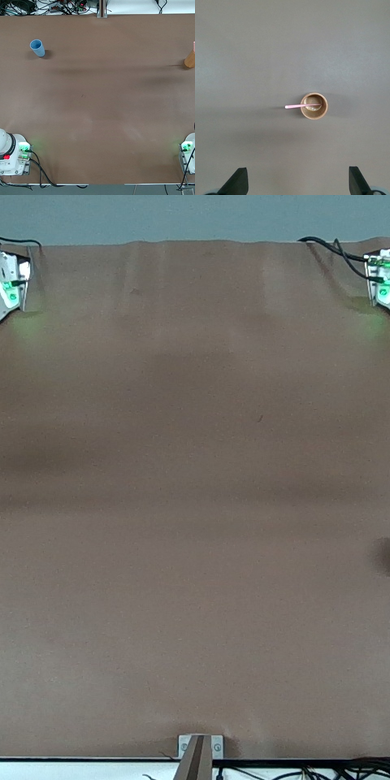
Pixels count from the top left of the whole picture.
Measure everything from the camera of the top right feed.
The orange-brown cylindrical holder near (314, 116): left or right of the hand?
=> Right.
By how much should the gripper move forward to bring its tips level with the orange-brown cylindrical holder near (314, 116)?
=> Approx. 419 mm.
